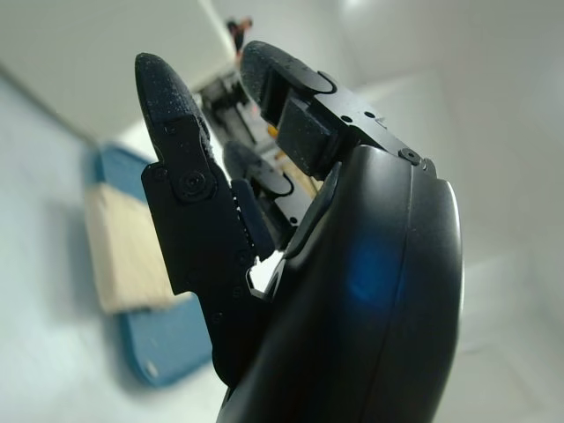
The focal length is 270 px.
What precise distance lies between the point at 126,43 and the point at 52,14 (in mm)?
46

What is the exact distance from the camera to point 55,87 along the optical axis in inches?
7.91

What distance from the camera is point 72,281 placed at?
182 mm

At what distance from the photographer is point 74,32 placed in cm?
18.2

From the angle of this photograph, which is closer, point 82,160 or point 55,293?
point 55,293

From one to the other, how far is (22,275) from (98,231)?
0.195 ft

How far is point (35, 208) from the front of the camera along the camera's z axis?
0.18 metres

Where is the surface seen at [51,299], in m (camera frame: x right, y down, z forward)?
(-0.140, 0.057, 0.164)

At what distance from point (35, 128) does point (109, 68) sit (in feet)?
0.25

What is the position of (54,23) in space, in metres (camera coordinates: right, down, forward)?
(-0.151, -0.126, 0.175)

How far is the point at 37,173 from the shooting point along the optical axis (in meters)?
0.19

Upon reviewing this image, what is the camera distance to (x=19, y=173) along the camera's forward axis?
180 millimetres

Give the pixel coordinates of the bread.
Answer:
(124,251)

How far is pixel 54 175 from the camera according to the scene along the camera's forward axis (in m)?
0.20

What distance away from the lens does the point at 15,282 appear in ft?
0.48

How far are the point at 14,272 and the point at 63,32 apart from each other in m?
0.16
